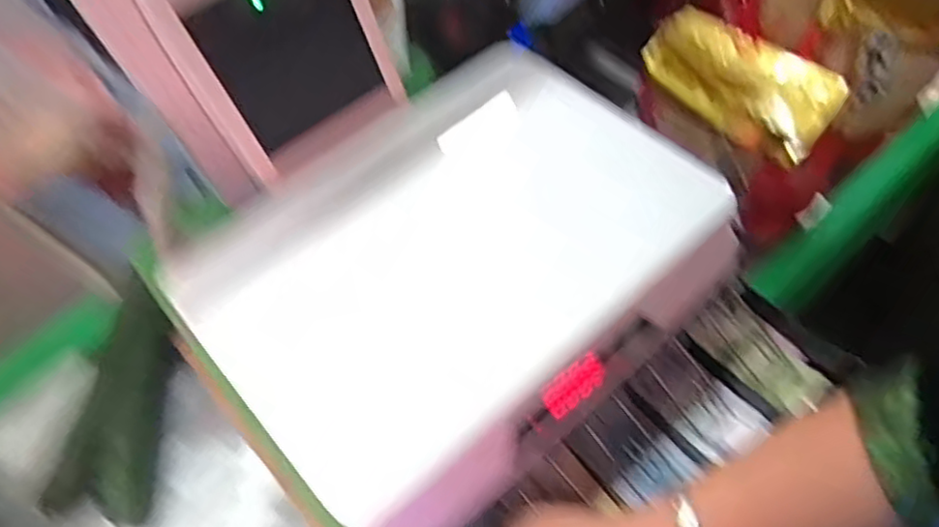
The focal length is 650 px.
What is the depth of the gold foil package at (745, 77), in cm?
63.1
